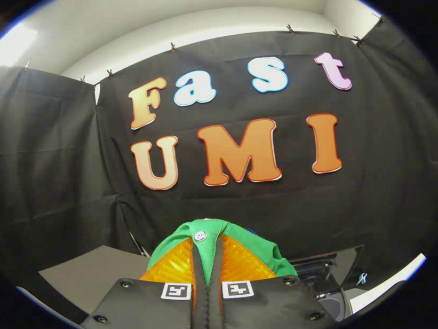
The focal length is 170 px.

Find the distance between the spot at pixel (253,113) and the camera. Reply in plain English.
The z-distance from the camera to the spot at pixel (253,113) is 855 millimeters.

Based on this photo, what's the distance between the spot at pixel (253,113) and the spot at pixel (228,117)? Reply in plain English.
A straight line from the spot at pixel (253,113) to the spot at pixel (228,117) would be 135 millimeters long.

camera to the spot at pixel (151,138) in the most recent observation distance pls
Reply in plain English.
The distance between the lens and the spot at pixel (151,138) in the most recent observation is 1027 millimeters.

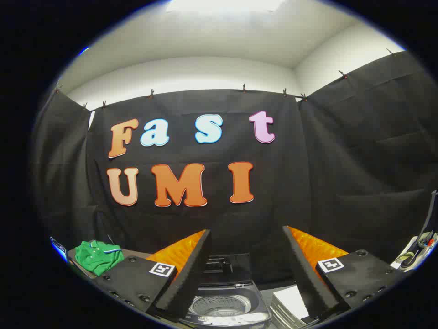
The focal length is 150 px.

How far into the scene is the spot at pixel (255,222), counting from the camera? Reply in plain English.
The spot at pixel (255,222) sits 998 millimeters from the camera.

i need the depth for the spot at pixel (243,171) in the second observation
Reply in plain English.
The estimated depth of the spot at pixel (243,171) in the second observation from the camera is 1062 millimeters.

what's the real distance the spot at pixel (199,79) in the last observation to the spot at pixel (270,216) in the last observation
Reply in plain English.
Measured in 3D, the distance from the spot at pixel (199,79) in the last observation to the spot at pixel (270,216) in the last observation is 1604 millimeters.

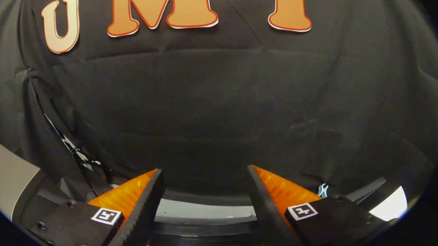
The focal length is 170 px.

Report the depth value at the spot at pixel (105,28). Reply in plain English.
The camera sees the spot at pixel (105,28) at a depth of 440 millimeters.

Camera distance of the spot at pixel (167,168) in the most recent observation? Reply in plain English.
As far as I can tell, the spot at pixel (167,168) in the most recent observation is 869 millimeters from the camera.

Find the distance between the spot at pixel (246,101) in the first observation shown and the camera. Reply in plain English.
The distance from the camera to the spot at pixel (246,101) in the first observation shown is 866 millimeters.

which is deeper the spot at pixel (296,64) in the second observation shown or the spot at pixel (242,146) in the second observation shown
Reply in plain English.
Depth comparison of the spot at pixel (296,64) in the second observation shown and the spot at pixel (242,146) in the second observation shown: the farther is the spot at pixel (296,64) in the second observation shown.

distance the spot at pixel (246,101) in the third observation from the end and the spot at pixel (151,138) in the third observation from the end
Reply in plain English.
The distance separating the spot at pixel (246,101) in the third observation from the end and the spot at pixel (151,138) in the third observation from the end is roughly 626 millimeters.

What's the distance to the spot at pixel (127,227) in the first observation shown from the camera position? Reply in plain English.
The distance from the camera to the spot at pixel (127,227) in the first observation shown comes out to 1142 millimeters.

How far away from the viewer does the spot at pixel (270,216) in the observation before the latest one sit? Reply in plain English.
The spot at pixel (270,216) in the observation before the latest one is at a depth of 1005 millimeters.

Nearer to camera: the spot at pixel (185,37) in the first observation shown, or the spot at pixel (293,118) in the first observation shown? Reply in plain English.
Out of the spot at pixel (185,37) in the first observation shown and the spot at pixel (293,118) in the first observation shown, closest to the camera is the spot at pixel (293,118) in the first observation shown.

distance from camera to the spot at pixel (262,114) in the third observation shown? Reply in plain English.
The depth of the spot at pixel (262,114) in the third observation shown is 636 millimeters.

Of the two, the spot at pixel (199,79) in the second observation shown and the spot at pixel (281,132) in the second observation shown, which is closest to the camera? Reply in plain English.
Comparing how far the spot at pixel (199,79) in the second observation shown and the spot at pixel (281,132) in the second observation shown are from the camera, the nearer is the spot at pixel (281,132) in the second observation shown.

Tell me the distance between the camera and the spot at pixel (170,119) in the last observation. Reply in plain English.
As far as I can tell, the spot at pixel (170,119) in the last observation is 672 millimeters from the camera.

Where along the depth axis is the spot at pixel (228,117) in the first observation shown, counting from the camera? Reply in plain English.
Looking through the camera, the spot at pixel (228,117) in the first observation shown is about 894 millimeters away.

